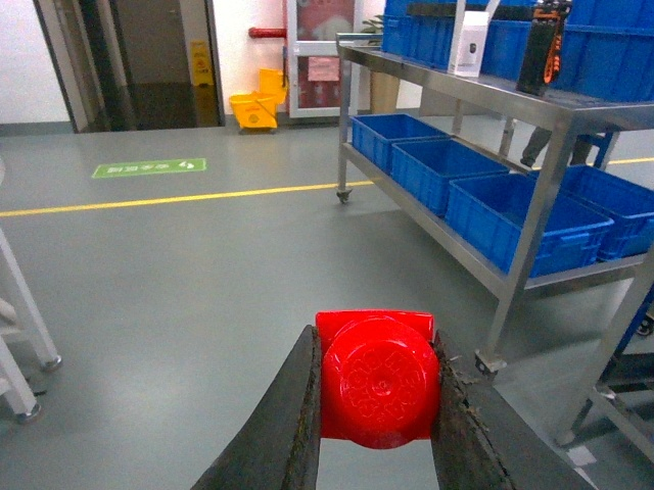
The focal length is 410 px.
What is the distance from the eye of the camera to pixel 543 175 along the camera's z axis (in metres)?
1.014

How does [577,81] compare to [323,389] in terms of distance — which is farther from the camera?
[577,81]

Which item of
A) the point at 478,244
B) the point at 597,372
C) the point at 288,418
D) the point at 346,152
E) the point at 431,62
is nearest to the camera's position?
the point at 288,418

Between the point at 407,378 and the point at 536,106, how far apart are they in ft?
3.687

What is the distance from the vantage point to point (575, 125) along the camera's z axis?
3.080ft

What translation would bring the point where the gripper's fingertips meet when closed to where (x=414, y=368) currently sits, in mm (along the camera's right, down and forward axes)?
(8, 0, -18)

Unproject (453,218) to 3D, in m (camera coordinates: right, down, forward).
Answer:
(0.438, -0.133, 1.492)

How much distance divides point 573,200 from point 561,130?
1.720 ft

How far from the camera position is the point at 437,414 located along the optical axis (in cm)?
8.5

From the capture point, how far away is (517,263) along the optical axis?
1.150m

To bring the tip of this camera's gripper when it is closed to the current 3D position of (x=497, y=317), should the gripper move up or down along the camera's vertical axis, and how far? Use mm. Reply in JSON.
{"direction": "down", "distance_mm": 172}

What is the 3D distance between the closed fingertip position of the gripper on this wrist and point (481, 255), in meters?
1.342

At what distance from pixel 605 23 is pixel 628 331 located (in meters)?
0.835

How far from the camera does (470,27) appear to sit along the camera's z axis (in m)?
1.356

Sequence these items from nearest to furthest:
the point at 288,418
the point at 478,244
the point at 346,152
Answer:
the point at 288,418
the point at 478,244
the point at 346,152

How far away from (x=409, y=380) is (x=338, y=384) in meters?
0.014

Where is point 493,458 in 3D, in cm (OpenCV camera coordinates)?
(2.6, 3.2, 6.5)

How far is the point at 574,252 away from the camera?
1.252 m

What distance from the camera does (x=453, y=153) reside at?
6.400ft

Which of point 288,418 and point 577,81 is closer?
point 288,418

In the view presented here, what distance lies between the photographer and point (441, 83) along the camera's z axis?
139.5 centimetres

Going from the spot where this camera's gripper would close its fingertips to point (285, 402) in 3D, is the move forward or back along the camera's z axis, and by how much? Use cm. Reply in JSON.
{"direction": "back", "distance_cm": 2.9}

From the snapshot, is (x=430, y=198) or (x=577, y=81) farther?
(x=430, y=198)

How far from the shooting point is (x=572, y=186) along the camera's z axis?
1.697 m

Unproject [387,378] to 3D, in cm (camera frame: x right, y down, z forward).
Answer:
(1.1, 2.5, 8.3)

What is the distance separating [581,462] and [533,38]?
1192 millimetres

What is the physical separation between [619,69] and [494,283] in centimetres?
66.6
